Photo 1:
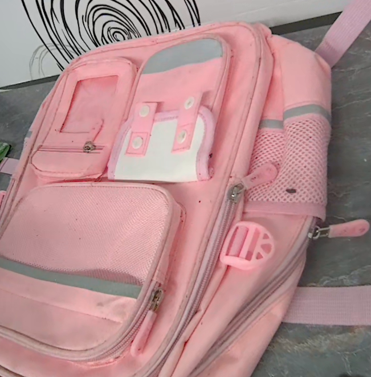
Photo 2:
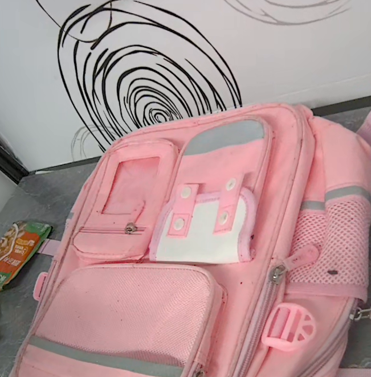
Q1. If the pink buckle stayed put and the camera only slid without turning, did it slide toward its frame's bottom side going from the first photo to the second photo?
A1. no

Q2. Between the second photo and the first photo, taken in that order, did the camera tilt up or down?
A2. down

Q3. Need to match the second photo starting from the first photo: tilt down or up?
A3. up

